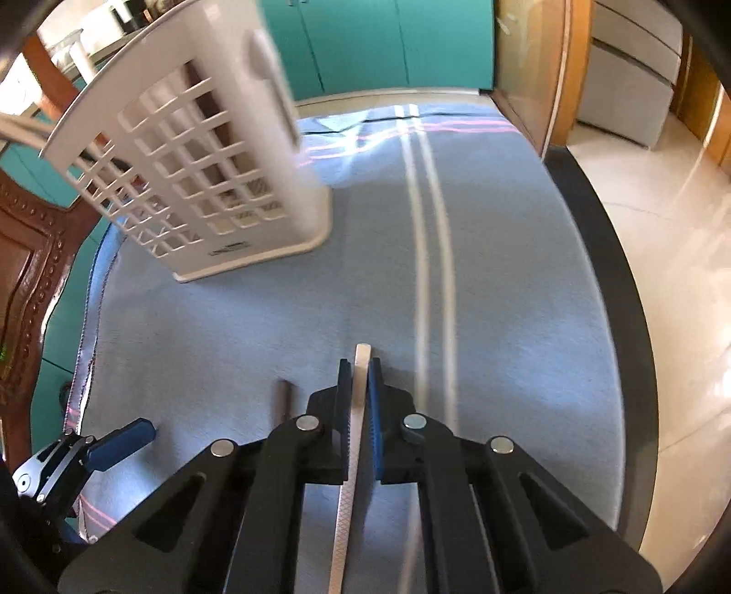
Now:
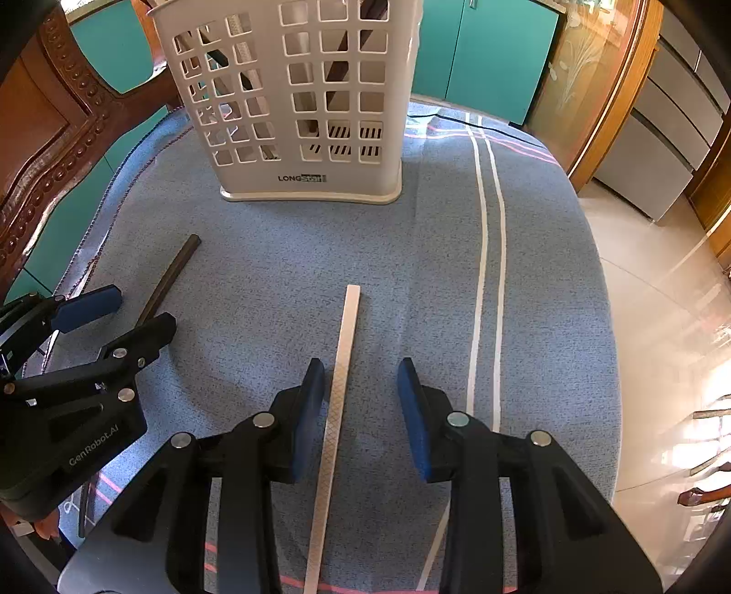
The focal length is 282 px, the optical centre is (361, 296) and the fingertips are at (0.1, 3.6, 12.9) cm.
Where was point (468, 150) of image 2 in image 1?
[400, 152]
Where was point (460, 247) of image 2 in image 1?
[396, 281]
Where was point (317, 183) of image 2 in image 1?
[244, 249]
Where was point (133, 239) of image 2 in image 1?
[117, 336]
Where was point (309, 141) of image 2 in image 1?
[213, 218]
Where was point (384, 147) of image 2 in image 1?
[279, 199]
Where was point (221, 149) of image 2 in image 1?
[153, 244]
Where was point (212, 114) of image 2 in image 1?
[129, 220]
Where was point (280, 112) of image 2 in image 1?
[176, 202]
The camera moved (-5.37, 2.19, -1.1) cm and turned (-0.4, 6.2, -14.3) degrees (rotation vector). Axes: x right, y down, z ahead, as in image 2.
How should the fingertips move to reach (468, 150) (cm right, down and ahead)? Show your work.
Same point in image 1: (400, 152)
Lens distortion: too large to triangulate
Depth by eye ≈ 19.5 cm
Right of the camera ≈ 8.7 cm
Down from the camera ≈ -11.9 cm
From the fingertips = (right, down, depth) − fingertips = (8.7, -11.9, 19.5) − (0.1, 3.6, 12.9) = (8.6, -15.5, 6.6) cm
If I closed now, would that point be between the fingertips? no
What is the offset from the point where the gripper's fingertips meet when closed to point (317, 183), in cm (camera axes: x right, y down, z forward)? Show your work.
Same point in image 1: (244, 249)
Lens distortion: small
Corrected for the turn = (244, 249) rotated by (0.4, -6.2, 14.3) degrees = (223, 212)
Shift in x = 223 − 317 = -94 px
Pixels from centre = 223 − 361 = -138 px
Depth = (focal length × move right − pixels from centre × move ahead) ÷ shift = (282 × (-5.37) − (-138) × (-1.1)) ÷ (-94) = (-1514.34 − 151.8) ÷ (-94) = -1666.14 ÷ (-94) = 17.7 cm
Right of the camera ≈ -3.0 cm
Down from the camera ≈ -7.6 cm
From the fingertips = (right, down, depth) − fingertips = (-3.0, -7.6, 17.7) − (0.1, 3.6, 12.9) = (-3.1, -11.2, 4.8) cm
If I closed now, would that point be between the fingertips? no
